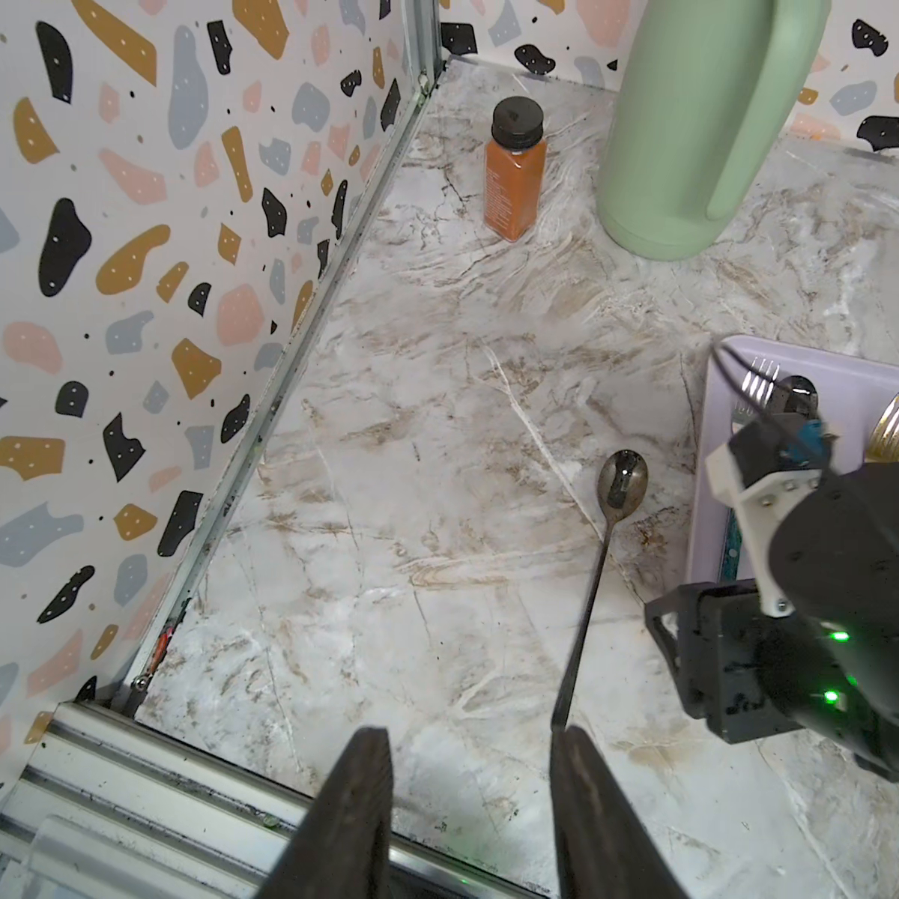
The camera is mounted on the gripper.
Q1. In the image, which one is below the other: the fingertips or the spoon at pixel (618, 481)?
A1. the fingertips

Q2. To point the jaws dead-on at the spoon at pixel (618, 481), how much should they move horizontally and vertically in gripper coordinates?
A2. 111 millimeters to the right; 103 millimeters down

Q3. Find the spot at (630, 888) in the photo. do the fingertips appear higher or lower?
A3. higher

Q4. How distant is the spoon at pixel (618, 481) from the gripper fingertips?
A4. 323 millimeters

